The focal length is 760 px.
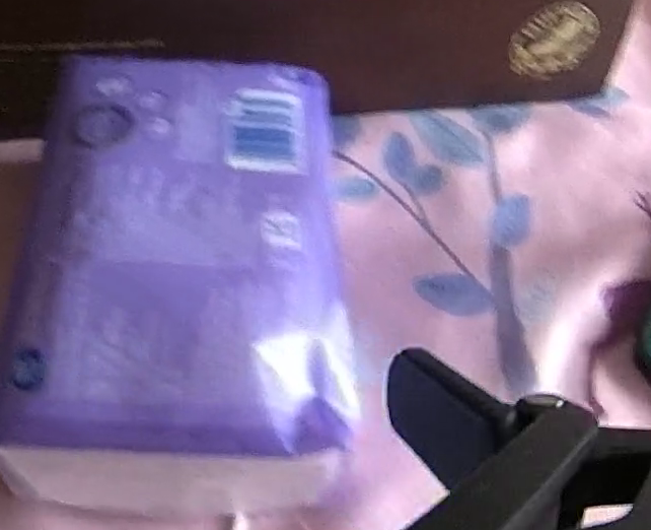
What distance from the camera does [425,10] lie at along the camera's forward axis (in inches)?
11.38

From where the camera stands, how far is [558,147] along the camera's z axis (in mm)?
349

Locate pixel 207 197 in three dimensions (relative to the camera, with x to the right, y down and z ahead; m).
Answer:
(-0.037, -0.021, 0.234)

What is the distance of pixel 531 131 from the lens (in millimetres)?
352

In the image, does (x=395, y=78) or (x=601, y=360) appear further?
(x=395, y=78)

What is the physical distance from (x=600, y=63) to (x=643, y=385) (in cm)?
15.8

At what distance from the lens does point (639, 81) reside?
0.38 metres

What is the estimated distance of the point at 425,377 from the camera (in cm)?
13.6

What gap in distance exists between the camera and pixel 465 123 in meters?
0.35

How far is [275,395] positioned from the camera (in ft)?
0.66

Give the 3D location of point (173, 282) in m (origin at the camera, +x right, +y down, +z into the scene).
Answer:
(-0.043, 0.005, 0.214)

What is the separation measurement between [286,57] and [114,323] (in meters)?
0.14

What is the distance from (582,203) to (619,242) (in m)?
0.03

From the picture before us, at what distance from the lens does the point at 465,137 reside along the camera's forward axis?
346mm

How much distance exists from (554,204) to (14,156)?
0.24 metres

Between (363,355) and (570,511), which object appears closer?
(570,511)

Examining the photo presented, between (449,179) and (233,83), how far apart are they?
0.11m

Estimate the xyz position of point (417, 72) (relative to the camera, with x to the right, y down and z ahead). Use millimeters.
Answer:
(42, -83, 324)

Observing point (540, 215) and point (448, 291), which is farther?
point (540, 215)

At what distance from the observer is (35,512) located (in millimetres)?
232

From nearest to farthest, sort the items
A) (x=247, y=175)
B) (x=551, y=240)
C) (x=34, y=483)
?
(x=34, y=483), (x=247, y=175), (x=551, y=240)

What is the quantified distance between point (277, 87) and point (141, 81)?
0.162 feet

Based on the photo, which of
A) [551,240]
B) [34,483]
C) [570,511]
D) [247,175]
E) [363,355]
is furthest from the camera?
[551,240]
